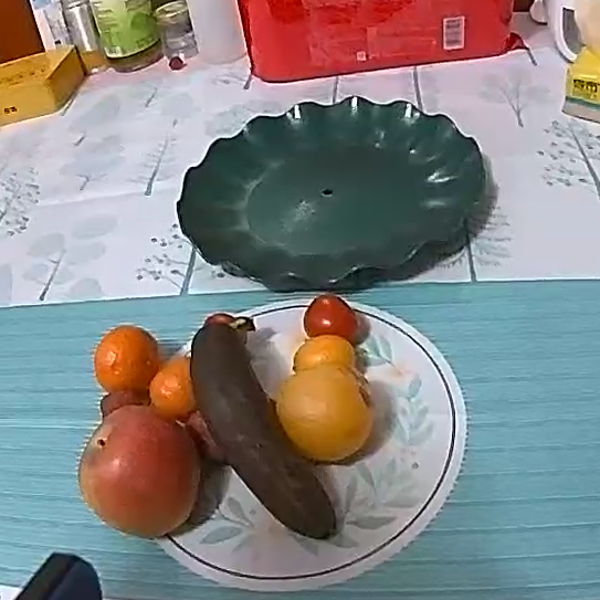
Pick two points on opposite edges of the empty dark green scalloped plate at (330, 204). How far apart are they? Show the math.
Real size ≈ 24.4 cm
Edges: (177, 213), (492, 178)
Size in the image = √((492 − 177)² + (213 − 178)²) = 317 px
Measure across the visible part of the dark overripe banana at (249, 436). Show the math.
Real size ≈ 3.8 cm
Edges: (216, 453), (280, 422)
Size in the image = √((280 − 216)² + (453 − 422)²) = 71 px
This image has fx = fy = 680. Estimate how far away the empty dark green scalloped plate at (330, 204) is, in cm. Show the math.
Depth = focal length × real size ÷ size in the image = 680 × 24.4 ÷ 317 = 52.3 cm
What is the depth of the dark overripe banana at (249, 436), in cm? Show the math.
Depth = focal length × real size ÷ size in the image = 680 × 3.8 ÷ 71 = 36.4 cm
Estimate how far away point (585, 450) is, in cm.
36.9
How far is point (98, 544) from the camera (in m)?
0.351
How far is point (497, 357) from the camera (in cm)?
41.7
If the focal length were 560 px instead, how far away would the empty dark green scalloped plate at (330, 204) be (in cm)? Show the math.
Depth = focal length × real size ÷ size in the image = 560 × 24.4 ÷ 317 = 43.1 cm
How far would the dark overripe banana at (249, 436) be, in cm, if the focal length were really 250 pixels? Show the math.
Depth = focal length × real size ÷ size in the image = 250 × 3.8 ÷ 71 = 13.4 cm
